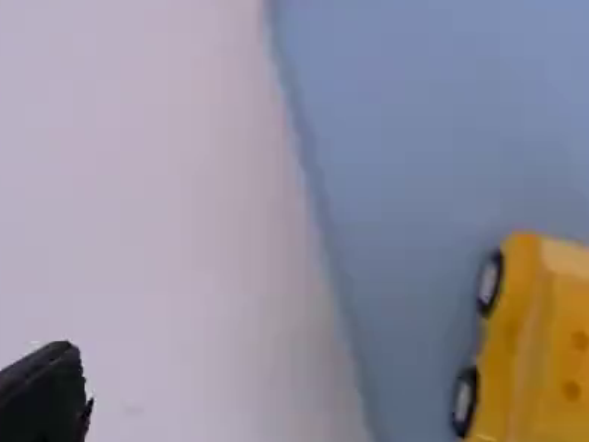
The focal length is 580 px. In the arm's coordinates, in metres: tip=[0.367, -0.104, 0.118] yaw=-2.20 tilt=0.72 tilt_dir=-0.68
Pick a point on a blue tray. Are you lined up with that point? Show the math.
Blue tray: pixel (447, 63)
Spot straight below the gripper: (347, 336)
Offset right in the picture ≈ 0.047 m
Offset up in the picture ≈ 0.126 m
Picture right, in the arm's axes = (cos(yaw), sin(yaw)) = (cos(-2.20), sin(-2.20)) = (-0.589, -0.808)
Picture up, in the arm's axes = (-sin(yaw), cos(yaw)) = (0.808, -0.589)
Move = offset right × picture right + offset up × picture up = 0.047 × (-0.589, -0.808) + 0.126 × (0.808, -0.589) = (0.074, -0.112) m
New position = tip + move = (0.367, -0.104) + (0.074, -0.112) = (0.441, -0.216) m
Distance to move = √(0.074² + (-0.112)²) = 0.134 m
Lined up (within 0.02 m)? 0.134 ≥ 0.02, so no
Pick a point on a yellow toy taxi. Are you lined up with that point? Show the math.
Yellow toy taxi: pixel (566, 365)
Spot straight below the gripper: (347, 336)
Offset right in the picture ≈ 0.071 m
Offset up in the picture ≈ -0.008 m
Picture right, in the arm's axes = (cos(yaw), sin(yaw)) = (cos(-2.20), sin(-2.20)) = (-0.589, -0.808)
Picture up, in the arm's axes = (-sin(yaw), cos(yaw)) = (0.808, -0.589)
Move = offset right × picture right + offset up × picture up = 0.071 × (-0.589, -0.808) + (-0.008) × (0.808, -0.589) = (-0.048, -0.053) m
New position = tip + move = (0.367, -0.104) + (-0.048, -0.053) = (0.319, -0.157) m
Distance to move = √((-0.048)² + (-0.053)²) = 0.072 m
Lined up (within 0.02 m)? 0.072 ≥ 0.02, so no
